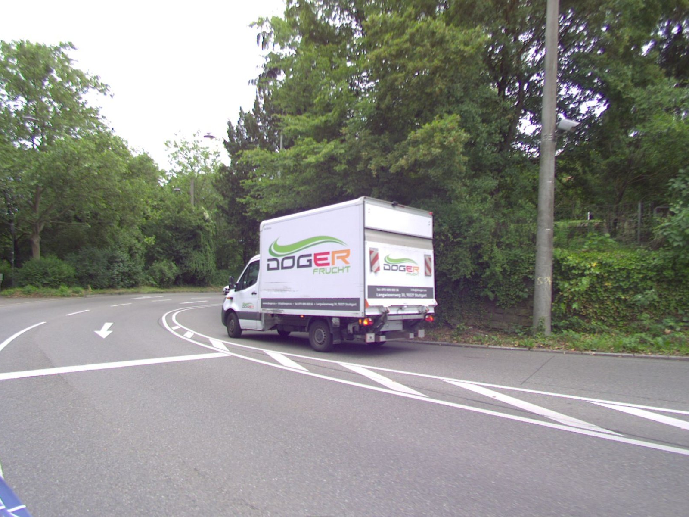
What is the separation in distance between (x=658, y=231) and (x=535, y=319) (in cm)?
324

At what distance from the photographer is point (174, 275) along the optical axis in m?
40.5

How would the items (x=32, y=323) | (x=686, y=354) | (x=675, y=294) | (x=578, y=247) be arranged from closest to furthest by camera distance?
(x=686, y=354) < (x=675, y=294) < (x=578, y=247) < (x=32, y=323)

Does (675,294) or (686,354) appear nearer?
(686,354)

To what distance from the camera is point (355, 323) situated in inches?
334

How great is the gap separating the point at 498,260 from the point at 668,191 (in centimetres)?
441

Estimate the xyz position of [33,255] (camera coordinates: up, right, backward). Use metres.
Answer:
(0.28, -26.57, -35.43)

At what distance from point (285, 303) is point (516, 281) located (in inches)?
219

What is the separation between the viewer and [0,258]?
34.5 metres

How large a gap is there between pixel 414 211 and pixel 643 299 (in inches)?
206

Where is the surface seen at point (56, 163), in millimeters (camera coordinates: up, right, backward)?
(5164, -16202, -23336)

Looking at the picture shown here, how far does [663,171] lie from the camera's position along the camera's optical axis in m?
11.5

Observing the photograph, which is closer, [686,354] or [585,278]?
[686,354]

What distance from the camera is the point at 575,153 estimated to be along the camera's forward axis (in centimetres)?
1236

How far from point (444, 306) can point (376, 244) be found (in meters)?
1.98

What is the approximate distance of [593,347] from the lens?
28.6 ft

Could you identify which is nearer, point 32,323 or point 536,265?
point 536,265

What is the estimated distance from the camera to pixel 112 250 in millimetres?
33001

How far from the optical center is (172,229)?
43.8 m

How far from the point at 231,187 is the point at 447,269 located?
1781cm

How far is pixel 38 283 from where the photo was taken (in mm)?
27155

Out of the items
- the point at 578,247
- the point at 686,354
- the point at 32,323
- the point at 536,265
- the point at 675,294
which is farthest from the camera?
the point at 32,323

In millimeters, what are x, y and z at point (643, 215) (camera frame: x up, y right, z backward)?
(1123, 7923, -11853)
